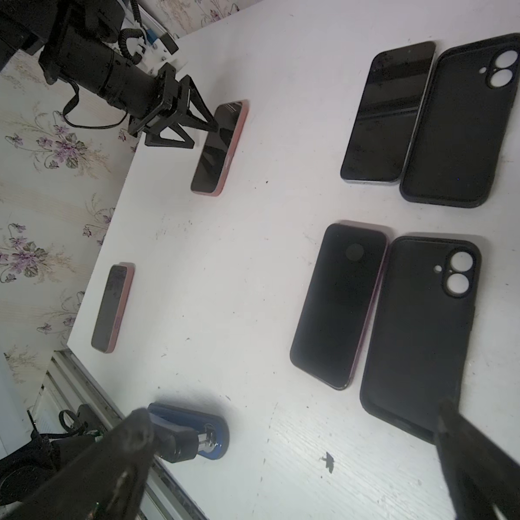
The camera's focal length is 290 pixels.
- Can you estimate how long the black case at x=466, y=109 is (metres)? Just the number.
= 0.156
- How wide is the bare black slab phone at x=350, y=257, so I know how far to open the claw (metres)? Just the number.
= 0.066
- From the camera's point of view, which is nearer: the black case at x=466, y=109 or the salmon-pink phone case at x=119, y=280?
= black case
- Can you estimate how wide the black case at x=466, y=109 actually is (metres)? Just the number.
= 0.077
